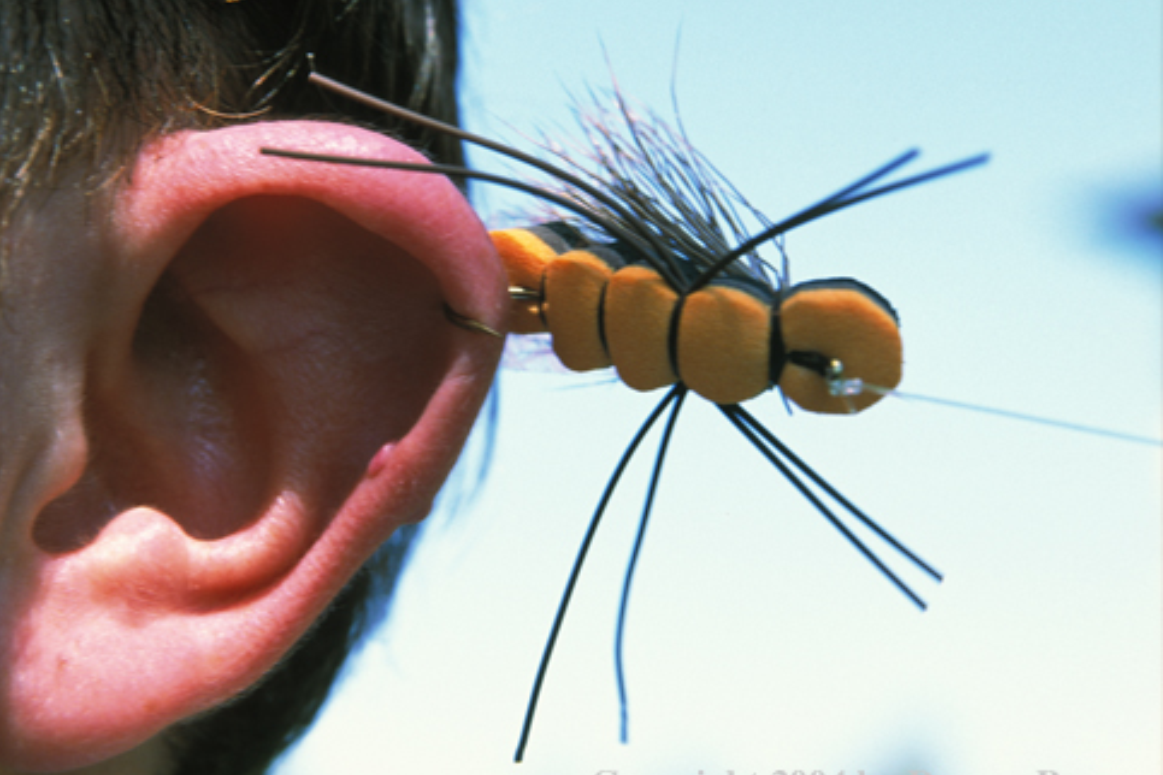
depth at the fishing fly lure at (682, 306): 5 inches.
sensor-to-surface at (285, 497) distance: 5 inches.
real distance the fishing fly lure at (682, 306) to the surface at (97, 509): 2 inches.
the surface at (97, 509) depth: 5 inches.
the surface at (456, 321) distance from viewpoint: 5 inches.
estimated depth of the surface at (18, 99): 5 inches.
